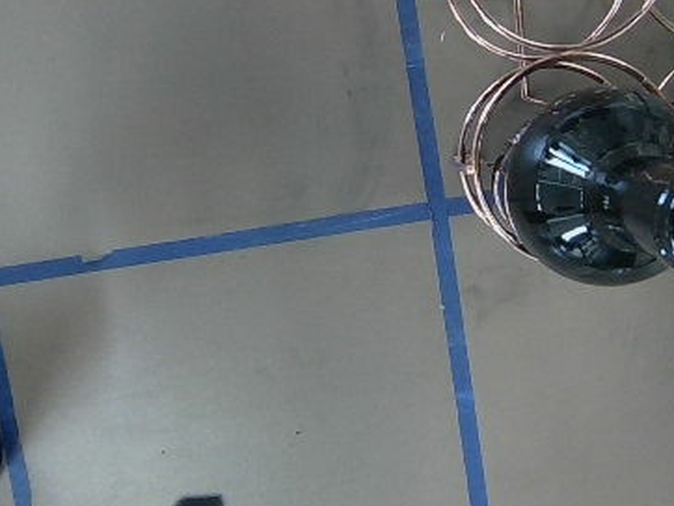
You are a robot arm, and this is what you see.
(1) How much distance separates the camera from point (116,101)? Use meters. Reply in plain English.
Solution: Relative to the camera, point (116,101) sits at a depth of 0.456 m.
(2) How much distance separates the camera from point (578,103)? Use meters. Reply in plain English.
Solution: Relative to the camera, point (578,103) sits at a depth of 0.294 m.
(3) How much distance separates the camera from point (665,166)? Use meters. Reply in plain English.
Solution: Relative to the camera, point (665,166) sits at a depth of 0.226 m.
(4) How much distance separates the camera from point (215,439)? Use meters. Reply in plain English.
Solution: Relative to the camera, point (215,439) sits at a depth of 0.484 m.
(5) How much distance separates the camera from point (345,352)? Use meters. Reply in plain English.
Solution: Relative to the camera, point (345,352) sits at a depth of 0.471 m.
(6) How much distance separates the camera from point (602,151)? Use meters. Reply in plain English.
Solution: Relative to the camera, point (602,151) sits at a depth of 0.275 m.
